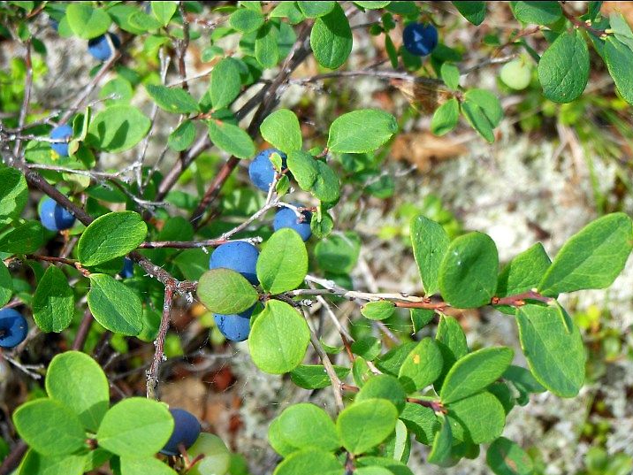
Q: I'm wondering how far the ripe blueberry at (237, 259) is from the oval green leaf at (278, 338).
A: about 2.8 cm
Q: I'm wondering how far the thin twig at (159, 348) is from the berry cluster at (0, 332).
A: about 6.5 cm
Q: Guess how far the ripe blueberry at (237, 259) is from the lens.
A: about 22.3 cm
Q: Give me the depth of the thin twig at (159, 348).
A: about 21.0 cm
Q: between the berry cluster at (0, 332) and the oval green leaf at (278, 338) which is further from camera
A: the berry cluster
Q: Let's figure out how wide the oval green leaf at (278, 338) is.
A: about 1.2 cm
